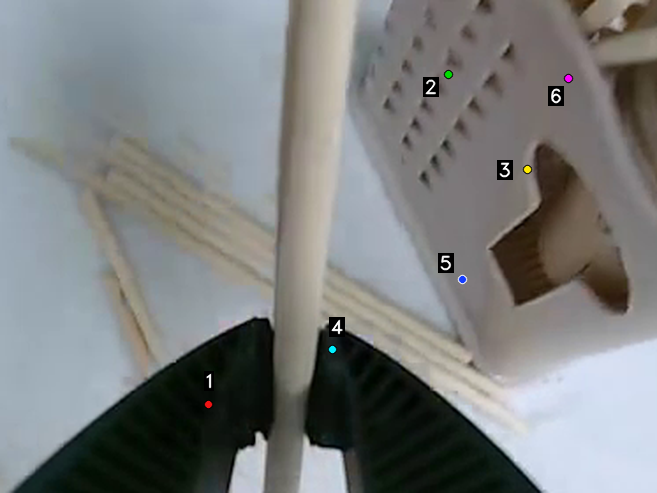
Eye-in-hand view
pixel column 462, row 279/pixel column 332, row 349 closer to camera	pixel column 332, row 349
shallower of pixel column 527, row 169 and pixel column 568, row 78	pixel column 568, row 78
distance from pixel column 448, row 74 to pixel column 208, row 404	161 mm
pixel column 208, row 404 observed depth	114 mm
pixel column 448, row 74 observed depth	246 mm
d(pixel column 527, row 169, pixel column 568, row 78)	39 mm
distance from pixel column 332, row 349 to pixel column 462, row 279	181 mm
